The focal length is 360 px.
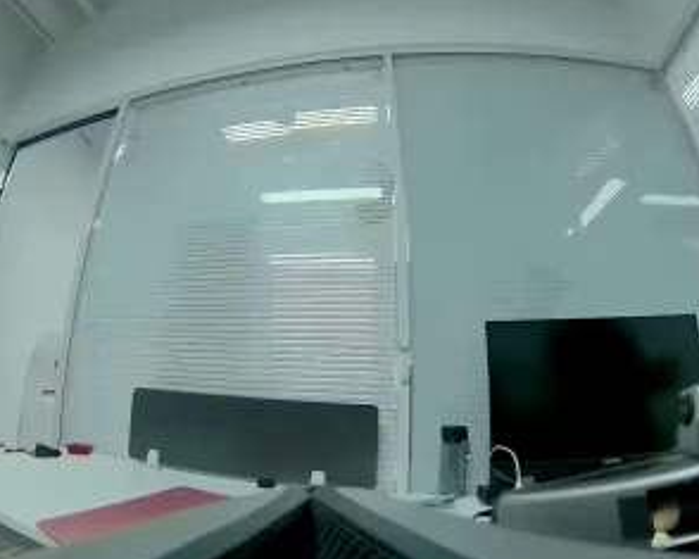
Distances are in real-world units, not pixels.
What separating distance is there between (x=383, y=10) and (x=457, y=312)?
57.53 inches

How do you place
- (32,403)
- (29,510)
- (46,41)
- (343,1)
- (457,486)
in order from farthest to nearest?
1. (46,41)
2. (343,1)
3. (32,403)
4. (457,486)
5. (29,510)

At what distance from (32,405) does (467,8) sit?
2.844 metres

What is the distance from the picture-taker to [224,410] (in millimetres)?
978

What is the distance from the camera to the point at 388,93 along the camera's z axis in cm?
134.8

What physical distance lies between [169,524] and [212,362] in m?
1.091

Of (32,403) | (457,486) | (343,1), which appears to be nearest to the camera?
(457,486)

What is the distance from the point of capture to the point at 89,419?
102.4 centimetres

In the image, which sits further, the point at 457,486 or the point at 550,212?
the point at 550,212

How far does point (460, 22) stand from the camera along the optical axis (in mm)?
1464

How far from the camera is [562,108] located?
127.8 cm

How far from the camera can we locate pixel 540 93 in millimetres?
1308

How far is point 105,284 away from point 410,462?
4.131 feet

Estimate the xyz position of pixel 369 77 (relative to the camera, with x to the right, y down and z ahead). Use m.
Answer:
(0.097, -0.841, 1.410)

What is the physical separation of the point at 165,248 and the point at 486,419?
1.227 m

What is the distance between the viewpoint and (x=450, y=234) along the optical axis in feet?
3.735

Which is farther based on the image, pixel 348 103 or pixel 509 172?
pixel 348 103

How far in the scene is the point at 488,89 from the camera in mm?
1331

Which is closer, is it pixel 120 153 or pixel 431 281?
pixel 431 281

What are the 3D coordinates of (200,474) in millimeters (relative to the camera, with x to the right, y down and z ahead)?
(-440, 588, 920)

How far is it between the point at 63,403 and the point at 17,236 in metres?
1.112

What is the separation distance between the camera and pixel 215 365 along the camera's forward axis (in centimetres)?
106.6

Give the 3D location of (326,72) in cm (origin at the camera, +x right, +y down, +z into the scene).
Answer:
(-8.0, -89.3, 144.6)
